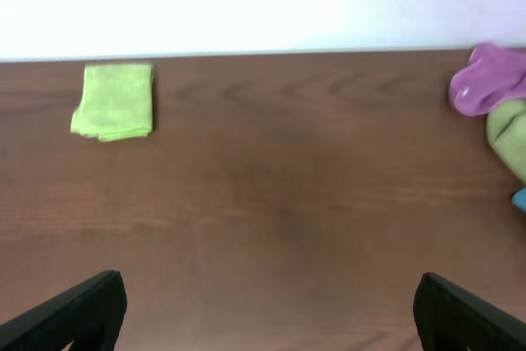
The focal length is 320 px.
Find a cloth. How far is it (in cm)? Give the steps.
Location: (112, 117)
Edge pixels: (81, 102), (151, 102)
Span in pixels = 151 - 81 = 70 px
Physical span ~ 12.0 cm
Distance from the camera = focal length * physical span / span in pixels = 320 * 12.0 / 70 = 54.9 cm
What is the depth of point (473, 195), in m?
0.535
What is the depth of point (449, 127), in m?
0.597
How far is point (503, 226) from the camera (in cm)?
51.2
